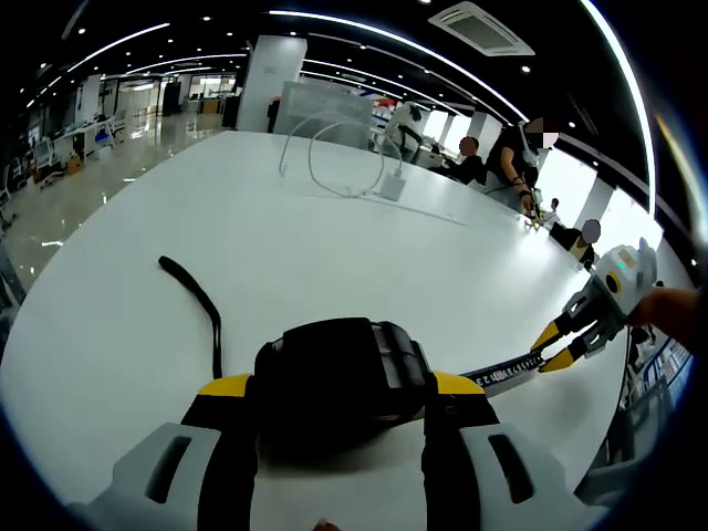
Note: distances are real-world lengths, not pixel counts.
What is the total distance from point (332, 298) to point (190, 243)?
17.7 centimetres

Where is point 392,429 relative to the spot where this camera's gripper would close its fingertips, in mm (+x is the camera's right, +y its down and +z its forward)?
(29, 57, 23)

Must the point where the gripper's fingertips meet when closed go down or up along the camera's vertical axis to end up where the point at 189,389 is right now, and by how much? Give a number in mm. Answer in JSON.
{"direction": "down", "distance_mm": 23}

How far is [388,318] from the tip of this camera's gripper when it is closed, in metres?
0.118

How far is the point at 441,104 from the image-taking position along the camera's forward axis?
485.8 cm

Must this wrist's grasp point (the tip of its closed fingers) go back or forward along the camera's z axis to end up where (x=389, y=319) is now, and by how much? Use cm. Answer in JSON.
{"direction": "forward", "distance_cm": 11.0}

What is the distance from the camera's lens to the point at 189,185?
1.099 ft

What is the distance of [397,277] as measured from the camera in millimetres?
284

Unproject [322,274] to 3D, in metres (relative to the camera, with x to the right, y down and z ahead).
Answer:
(-0.027, 0.006, 0.250)

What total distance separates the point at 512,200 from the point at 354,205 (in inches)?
56.71

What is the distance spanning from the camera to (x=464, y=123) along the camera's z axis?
4.771m

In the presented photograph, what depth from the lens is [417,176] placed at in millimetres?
855

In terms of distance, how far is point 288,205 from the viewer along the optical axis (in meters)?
0.355

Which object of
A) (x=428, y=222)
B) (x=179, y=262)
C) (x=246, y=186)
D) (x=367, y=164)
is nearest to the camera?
(x=179, y=262)

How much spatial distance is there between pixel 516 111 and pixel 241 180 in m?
5.488

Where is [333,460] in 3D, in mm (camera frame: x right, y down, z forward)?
(-9, 121, 112)

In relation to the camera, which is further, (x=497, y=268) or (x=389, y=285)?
(x=497, y=268)

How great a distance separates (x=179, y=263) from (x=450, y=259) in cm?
38.4

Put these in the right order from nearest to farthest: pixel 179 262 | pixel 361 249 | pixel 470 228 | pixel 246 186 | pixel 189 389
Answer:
1. pixel 189 389
2. pixel 179 262
3. pixel 361 249
4. pixel 246 186
5. pixel 470 228

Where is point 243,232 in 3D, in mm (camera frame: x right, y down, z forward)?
(-129, -45, 270)

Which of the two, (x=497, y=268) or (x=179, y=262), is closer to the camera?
(x=179, y=262)

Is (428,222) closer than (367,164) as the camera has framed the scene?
Yes

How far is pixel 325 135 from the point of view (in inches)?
40.03

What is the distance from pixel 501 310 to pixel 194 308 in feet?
1.253

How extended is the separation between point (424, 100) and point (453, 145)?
5.046 feet

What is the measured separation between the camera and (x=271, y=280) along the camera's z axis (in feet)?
0.730

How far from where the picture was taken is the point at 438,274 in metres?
0.315
